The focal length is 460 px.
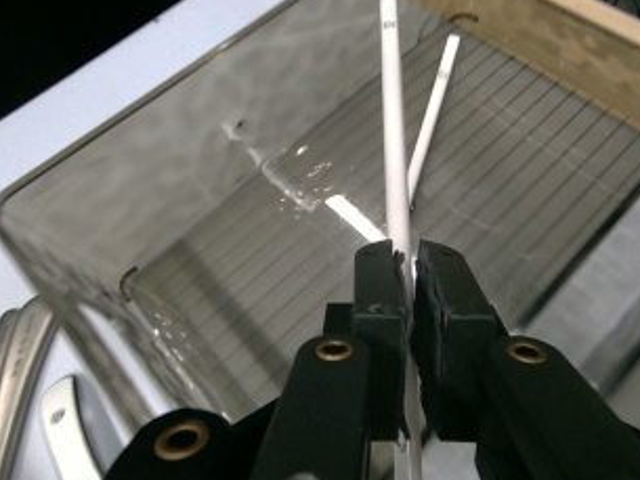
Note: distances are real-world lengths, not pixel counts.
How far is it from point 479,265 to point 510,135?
0.250 ft

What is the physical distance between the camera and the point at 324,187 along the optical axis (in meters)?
0.24

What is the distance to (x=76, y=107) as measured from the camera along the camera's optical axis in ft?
0.98

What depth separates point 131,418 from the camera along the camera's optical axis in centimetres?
12.6

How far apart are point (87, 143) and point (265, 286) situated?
9.4cm

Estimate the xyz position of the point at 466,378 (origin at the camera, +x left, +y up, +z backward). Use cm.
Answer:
(-2.4, -2.3, -7.2)

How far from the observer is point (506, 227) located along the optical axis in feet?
0.68

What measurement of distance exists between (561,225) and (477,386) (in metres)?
0.16

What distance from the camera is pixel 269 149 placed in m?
0.24

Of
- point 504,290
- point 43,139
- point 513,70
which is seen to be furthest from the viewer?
point 43,139

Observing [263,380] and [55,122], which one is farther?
[55,122]

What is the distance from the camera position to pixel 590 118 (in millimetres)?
225

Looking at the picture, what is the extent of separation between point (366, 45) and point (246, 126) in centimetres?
8.0

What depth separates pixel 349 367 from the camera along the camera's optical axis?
6.4 centimetres

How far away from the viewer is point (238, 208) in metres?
0.24

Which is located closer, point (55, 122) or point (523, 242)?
point (523, 242)

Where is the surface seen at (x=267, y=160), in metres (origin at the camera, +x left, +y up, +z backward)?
(0.028, 0.043, -0.248)

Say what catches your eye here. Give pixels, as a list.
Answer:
- white chopstick (393, 126)
